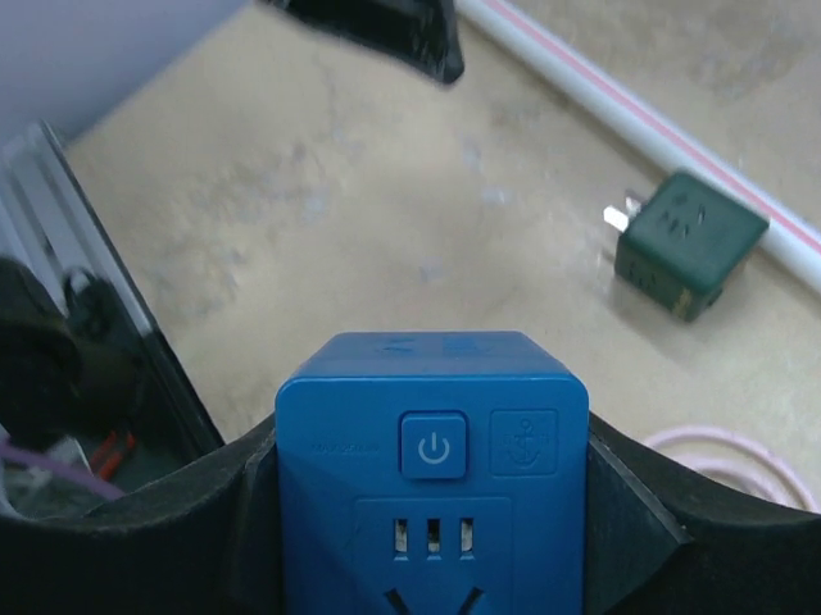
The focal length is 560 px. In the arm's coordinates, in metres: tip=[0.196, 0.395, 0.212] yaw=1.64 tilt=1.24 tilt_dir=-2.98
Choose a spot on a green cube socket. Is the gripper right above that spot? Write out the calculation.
Green cube socket: at (690, 236)
Where the gripper would land: (435, 413)
Offset right in the image ~ 0.103 m
Offset up in the image ~ 0.117 m
Image right, in the arm's axes = (cos(yaw), sin(yaw)) = (cos(1.64), sin(1.64)) = (-0.069, 0.998)
Image up, in the arm's axes = (-sin(yaw), cos(yaw)) = (-0.998, -0.069)
Move = offset right * image right + offset up * image up = 0.103 * (-0.069, 0.998) + 0.117 * (-0.998, -0.069) = (-0.124, 0.095) m
New position = tip + move = (0.196, 0.395) + (-0.124, 0.095) = (0.072, 0.490) m
Length of the move = sqrt((-0.124)**2 + 0.095**2) = 0.156 m
Lined up (within 0.02 m)? 0.156 >= 0.02, so no
